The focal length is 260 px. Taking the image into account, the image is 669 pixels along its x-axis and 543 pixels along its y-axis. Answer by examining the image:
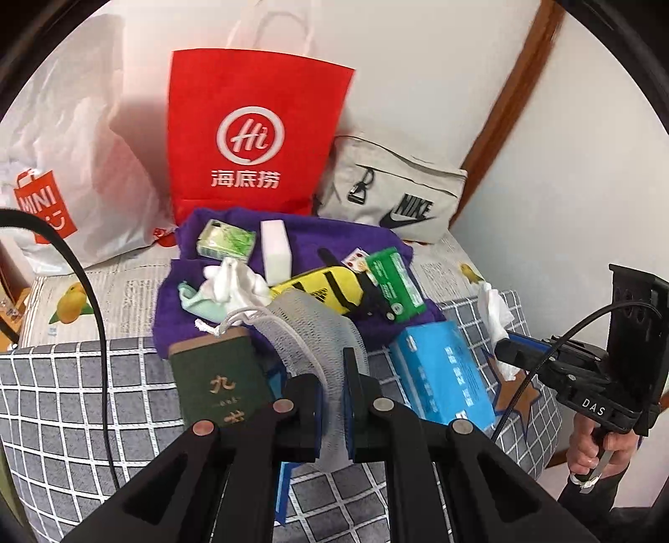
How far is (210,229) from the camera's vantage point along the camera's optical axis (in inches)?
12.68

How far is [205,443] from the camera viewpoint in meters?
0.058

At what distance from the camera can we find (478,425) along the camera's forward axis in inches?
9.07

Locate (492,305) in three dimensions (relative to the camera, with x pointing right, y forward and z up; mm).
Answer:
(126, 170, -12)

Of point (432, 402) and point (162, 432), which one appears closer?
point (162, 432)

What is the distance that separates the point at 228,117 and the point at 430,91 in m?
0.444

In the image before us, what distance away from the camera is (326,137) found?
0.305 metres

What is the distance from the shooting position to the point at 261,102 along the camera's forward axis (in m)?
0.240

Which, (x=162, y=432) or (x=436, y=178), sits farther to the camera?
(x=436, y=178)

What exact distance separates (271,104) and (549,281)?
71.9cm

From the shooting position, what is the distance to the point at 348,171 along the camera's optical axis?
396 millimetres

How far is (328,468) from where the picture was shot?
0.377 feet

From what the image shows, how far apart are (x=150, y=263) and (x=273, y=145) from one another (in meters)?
0.232

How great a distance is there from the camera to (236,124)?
25.4 cm

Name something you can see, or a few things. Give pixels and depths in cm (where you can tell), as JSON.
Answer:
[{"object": "purple cloth", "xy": [351, 234], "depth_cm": 43.4}, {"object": "white drawstring", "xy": [309, 330]}]

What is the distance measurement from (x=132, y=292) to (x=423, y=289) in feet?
1.507

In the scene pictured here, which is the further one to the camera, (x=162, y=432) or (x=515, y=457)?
(x=515, y=457)

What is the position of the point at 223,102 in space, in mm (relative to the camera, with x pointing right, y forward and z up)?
(-126, 226, 223)
